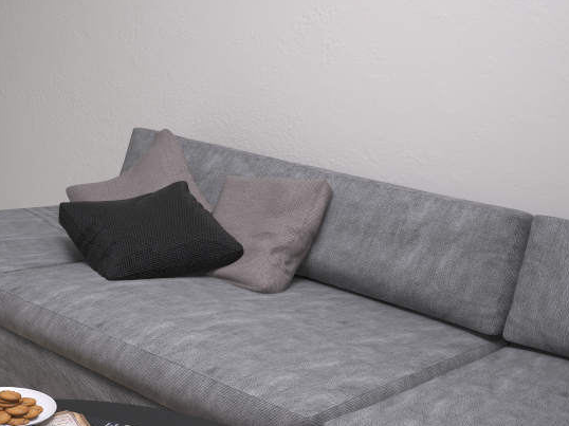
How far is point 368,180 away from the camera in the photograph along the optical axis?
8.75 ft

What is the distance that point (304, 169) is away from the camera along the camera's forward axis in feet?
9.14

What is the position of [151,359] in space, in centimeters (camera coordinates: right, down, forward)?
(-29, 32, 202)

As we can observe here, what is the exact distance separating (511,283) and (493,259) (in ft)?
0.26

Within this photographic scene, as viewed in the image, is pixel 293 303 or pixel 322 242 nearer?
pixel 293 303

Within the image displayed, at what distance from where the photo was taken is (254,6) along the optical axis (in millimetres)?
3230

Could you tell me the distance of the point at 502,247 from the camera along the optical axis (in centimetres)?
236

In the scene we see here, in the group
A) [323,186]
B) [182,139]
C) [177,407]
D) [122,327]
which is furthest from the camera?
[182,139]

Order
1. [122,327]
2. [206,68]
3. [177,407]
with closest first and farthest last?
1. [177,407]
2. [122,327]
3. [206,68]

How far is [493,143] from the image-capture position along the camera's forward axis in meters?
2.73

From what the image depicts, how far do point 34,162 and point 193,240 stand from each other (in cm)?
175

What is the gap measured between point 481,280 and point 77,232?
109 cm

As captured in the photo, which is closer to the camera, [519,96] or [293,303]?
[293,303]

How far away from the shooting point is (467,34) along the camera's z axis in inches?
108

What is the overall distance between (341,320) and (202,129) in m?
1.31

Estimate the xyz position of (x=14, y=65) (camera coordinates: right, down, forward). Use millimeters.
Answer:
(-1175, -642, 4075)

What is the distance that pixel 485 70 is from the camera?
273 cm

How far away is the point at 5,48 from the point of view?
13.5 feet

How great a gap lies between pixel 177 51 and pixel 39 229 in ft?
3.28

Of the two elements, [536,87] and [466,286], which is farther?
[536,87]

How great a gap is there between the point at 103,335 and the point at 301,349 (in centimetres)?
45

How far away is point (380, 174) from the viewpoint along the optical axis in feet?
9.76

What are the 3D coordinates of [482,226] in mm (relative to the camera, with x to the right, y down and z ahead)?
(501, 36, 2382)
